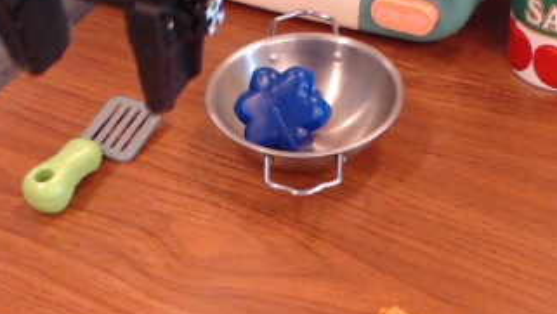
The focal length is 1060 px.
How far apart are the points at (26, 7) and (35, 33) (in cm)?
1.2
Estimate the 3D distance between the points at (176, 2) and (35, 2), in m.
0.070
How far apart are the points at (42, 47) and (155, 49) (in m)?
0.068
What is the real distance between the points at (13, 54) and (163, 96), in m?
0.065
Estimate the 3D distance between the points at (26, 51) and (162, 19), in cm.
7.5
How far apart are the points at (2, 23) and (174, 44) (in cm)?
7.1
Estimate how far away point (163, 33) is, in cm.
34.2
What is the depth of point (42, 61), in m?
0.396
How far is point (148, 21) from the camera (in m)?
0.340
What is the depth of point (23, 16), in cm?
37.7
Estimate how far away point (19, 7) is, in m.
0.374
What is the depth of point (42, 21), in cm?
38.9
